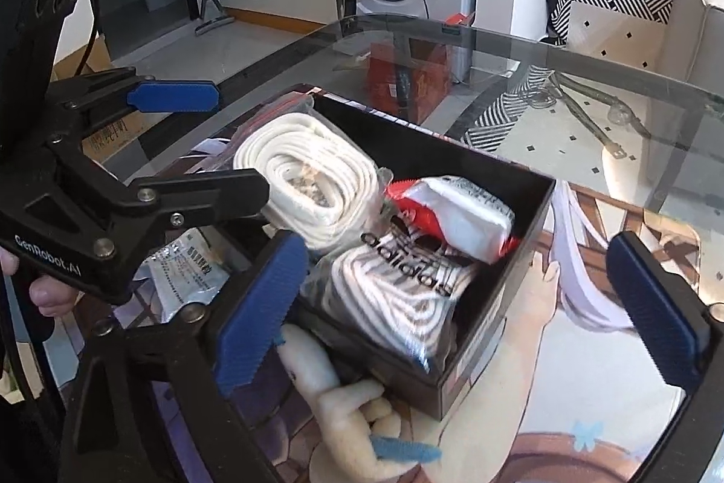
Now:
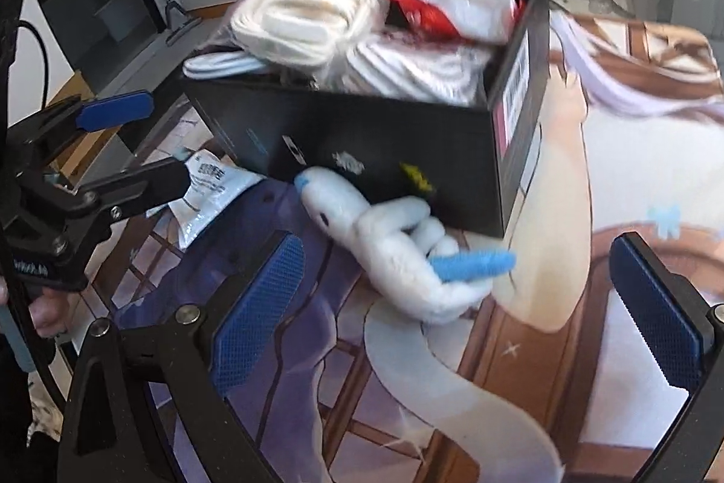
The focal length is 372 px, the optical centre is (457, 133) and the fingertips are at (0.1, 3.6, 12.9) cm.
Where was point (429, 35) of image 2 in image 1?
[419, 236]
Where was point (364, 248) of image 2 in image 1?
[321, 419]
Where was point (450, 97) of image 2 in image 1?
[414, 346]
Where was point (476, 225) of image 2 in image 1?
[421, 409]
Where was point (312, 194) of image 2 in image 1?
[286, 354]
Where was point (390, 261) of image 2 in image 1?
[340, 440]
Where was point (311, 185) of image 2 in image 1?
[286, 346]
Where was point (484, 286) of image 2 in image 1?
[412, 463]
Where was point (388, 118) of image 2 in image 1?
[357, 346]
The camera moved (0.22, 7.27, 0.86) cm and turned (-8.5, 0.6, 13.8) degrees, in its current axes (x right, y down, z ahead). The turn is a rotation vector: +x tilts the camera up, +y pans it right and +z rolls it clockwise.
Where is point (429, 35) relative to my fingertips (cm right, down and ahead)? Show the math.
Same point in image 1: (419, 236)
Lens distortion: small
Corrected for the turn = (419, 236) rotated by (8.5, -0.6, -13.8) degrees = (435, 185)
Shift in y = 185 - 35 = 150 px
Pixels from centre = 185 - 133 = 52 px
Depth = (focal length * move down - pixels from centre * move ahead) / shift = (372 * 7.27 - 52 * 0.86) / 150 = (2704.44 - 44.72) / 150 = 2659.72 / 150 = 17.7 cm
Right of the camera: about -1.4 cm
Down from the camera: about -4.8 cm
From the fingertips = (right, down, depth) - fingertips = (-1.4, -4.8, 17.7) - (0.1, 3.6, 12.9) = (-1.5, -8.4, 4.8) cm
Between the fingers? no
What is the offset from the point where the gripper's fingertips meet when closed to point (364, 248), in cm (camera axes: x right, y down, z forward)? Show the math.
Same point in image 1: (321, 419)
Lens distortion: too large to triangulate
Estimated depth: about 12.2 cm
Right of the camera: about -3.3 cm
Down from the camera: about 4.0 cm
From the fingertips = (right, down, depth) - fingertips = (-3.3, 4.0, 12.2) - (0.1, 3.6, 12.9) = (-3.4, 0.4, -0.7) cm
Between the fingers? maybe
